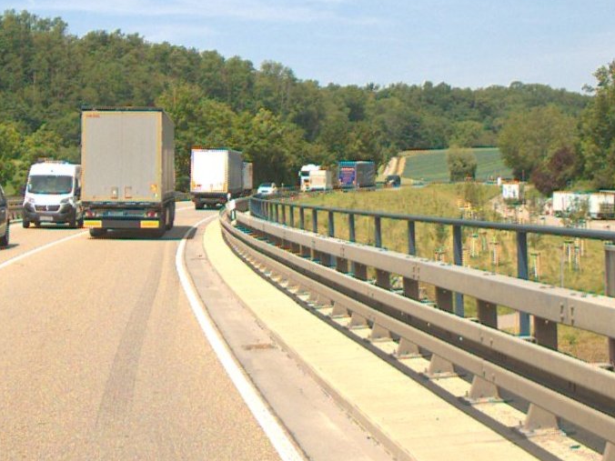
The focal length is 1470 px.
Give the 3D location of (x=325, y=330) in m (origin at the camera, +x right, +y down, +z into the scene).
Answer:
(0.17, 0.95, 14.81)

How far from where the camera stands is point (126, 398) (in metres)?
10.6

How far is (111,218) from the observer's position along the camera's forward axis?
147 ft

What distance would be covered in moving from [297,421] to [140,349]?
14.4 feet

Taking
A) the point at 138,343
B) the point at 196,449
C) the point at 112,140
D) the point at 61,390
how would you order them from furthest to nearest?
the point at 112,140, the point at 138,343, the point at 61,390, the point at 196,449

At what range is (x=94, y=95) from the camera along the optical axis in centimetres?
4458

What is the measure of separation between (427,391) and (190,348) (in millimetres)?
4169

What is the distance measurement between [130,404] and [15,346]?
12.8 feet

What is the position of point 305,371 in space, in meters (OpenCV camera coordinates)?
(-0.02, 1.12, 12.39)

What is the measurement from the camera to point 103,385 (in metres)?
11.4

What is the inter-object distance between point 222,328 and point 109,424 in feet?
22.3

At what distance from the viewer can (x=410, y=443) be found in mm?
8562

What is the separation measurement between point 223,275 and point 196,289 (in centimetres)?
335

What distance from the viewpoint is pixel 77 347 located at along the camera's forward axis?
14.1 metres

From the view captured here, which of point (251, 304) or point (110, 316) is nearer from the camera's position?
point (110, 316)

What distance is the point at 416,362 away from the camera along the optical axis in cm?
1195

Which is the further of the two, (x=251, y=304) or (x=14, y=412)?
(x=251, y=304)

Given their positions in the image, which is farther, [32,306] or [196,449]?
[32,306]

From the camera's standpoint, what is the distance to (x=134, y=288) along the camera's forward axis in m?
22.5

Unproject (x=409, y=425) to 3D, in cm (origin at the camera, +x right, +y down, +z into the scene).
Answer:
(61, 113, 911)

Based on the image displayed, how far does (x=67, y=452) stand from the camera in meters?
8.41

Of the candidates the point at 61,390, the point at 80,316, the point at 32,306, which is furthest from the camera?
the point at 32,306

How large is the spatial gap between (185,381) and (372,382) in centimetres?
158
